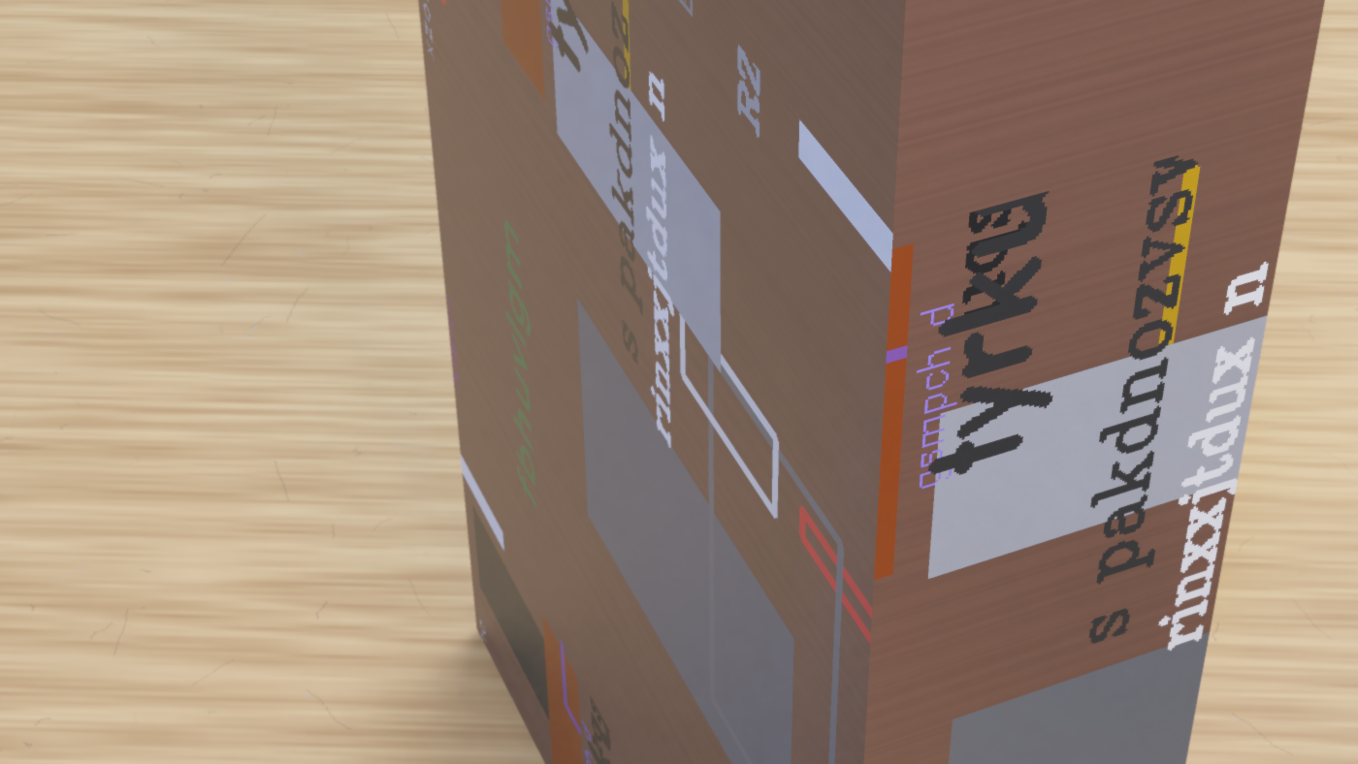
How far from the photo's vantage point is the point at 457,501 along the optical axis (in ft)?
2.024

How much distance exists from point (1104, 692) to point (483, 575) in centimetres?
22.4

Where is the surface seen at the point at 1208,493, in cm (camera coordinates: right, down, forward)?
(7.2, 1.5, 34.2)

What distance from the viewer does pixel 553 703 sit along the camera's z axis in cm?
52.6

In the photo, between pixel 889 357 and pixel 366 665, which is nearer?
pixel 889 357

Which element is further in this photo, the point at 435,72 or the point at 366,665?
the point at 366,665

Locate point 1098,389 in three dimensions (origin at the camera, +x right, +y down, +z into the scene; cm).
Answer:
(5.4, 0.1, 31.9)

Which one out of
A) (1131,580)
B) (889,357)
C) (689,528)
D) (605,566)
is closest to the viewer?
(889,357)

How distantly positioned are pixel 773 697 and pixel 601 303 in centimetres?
7.3

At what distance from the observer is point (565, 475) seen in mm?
463

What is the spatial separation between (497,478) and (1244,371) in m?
0.222

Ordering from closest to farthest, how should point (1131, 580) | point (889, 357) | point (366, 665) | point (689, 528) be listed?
point (889, 357)
point (1131, 580)
point (689, 528)
point (366, 665)

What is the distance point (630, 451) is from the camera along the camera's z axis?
41.7 centimetres

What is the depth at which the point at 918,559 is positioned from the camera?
12.82 inches

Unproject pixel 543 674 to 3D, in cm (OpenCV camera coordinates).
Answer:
(-2.9, 6.2, 52.8)

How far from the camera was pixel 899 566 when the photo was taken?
12.79 inches

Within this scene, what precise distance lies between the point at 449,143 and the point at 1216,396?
19.4 cm

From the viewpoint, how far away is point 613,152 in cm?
38.1

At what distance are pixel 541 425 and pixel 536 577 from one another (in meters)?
0.050

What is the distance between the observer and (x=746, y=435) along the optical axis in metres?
0.358

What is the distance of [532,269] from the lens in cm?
44.6

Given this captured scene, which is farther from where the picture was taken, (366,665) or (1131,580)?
(366,665)

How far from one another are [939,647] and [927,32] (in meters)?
0.100
